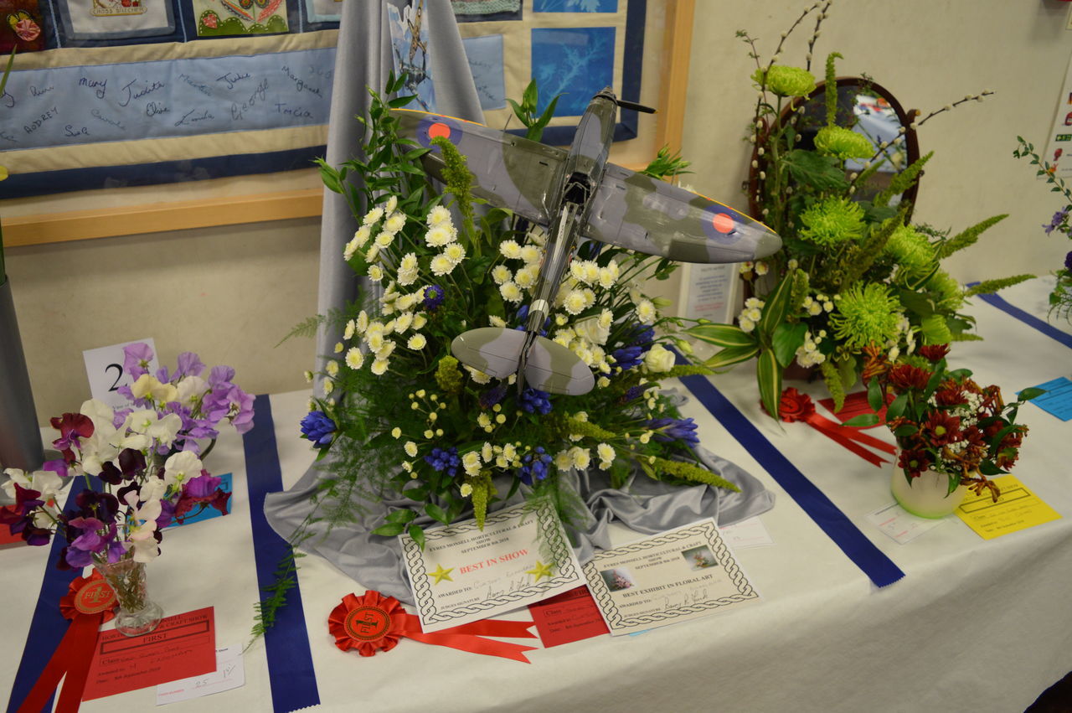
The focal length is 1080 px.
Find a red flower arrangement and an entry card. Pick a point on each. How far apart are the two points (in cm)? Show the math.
Red flower arrangement: at (945, 417), depth ≈ 139.8 cm
Entry card: at (668, 578), depth ≈ 138.3 cm
Difference across the image ≈ 41.7 cm
Depth difference = 139.8 - 138.3 = 1.5 cm
Distance = √(difference across the image² + depth difference²) = √(41.7² + 1.5²) = 41.7 cm
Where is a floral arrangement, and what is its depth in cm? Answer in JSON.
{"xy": [456, 403], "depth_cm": 135.7}
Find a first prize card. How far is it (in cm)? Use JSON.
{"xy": [489, 566], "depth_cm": 137.1}
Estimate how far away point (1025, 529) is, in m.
1.462
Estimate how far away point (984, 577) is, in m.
1.434
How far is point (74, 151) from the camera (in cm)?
146.4
